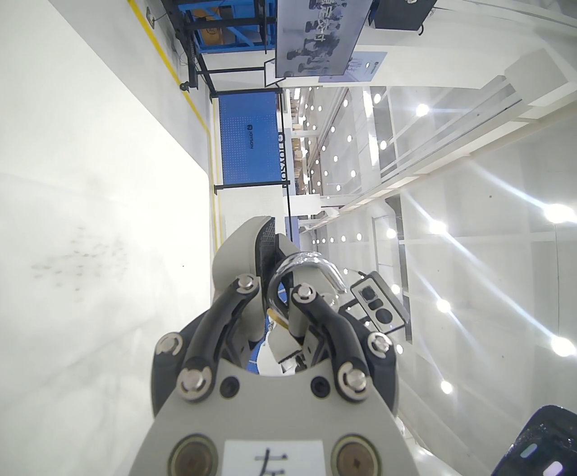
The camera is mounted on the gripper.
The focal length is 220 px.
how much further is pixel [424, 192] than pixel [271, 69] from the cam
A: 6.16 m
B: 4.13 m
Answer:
B
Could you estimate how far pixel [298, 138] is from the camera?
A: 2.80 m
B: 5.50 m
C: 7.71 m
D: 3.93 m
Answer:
C
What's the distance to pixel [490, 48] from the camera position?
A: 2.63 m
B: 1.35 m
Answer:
A
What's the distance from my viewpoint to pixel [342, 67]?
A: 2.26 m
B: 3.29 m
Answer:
A
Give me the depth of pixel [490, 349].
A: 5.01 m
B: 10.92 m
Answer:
A
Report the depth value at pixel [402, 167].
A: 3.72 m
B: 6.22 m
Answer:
B
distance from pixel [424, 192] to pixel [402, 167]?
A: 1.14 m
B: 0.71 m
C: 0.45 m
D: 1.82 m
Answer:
A
